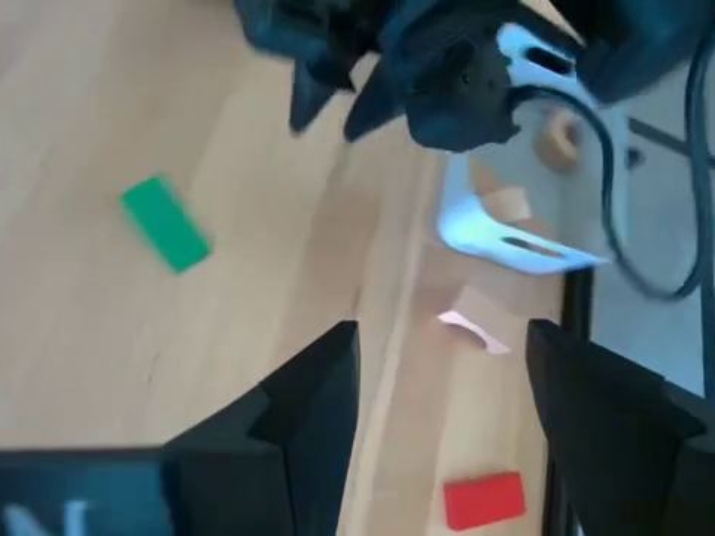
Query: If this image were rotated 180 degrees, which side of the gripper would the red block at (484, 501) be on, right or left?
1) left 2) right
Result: 1
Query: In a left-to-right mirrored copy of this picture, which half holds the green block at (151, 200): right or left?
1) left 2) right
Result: 2
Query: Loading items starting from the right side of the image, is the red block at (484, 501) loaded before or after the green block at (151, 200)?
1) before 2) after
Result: 1
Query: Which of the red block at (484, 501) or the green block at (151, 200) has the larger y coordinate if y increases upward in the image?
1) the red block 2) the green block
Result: 2
